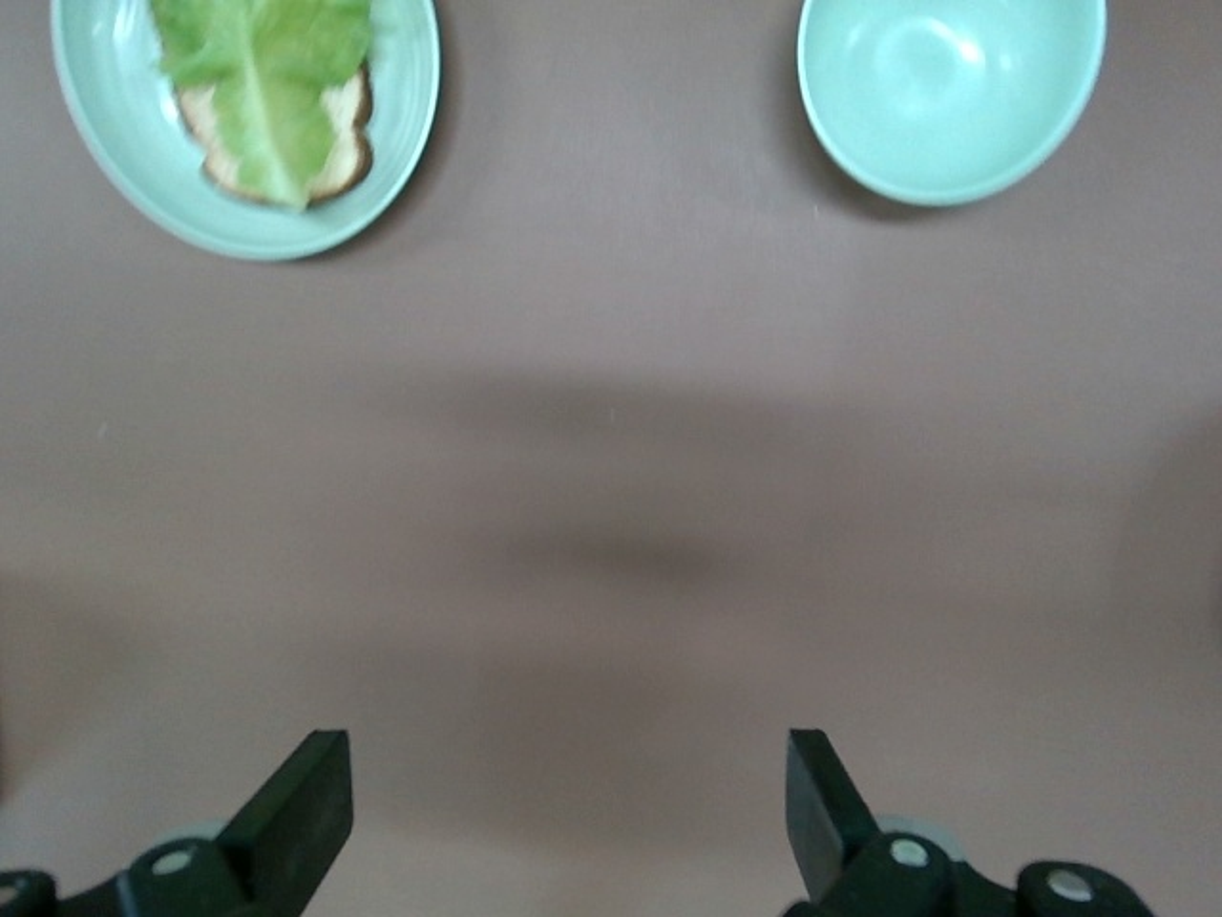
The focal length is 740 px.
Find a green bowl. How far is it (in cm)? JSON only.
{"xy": [940, 100], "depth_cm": 37.1}
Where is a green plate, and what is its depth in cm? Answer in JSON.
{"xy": [117, 94], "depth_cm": 39.3}
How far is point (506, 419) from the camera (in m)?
0.436
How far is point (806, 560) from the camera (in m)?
0.447
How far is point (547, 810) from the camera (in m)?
0.505
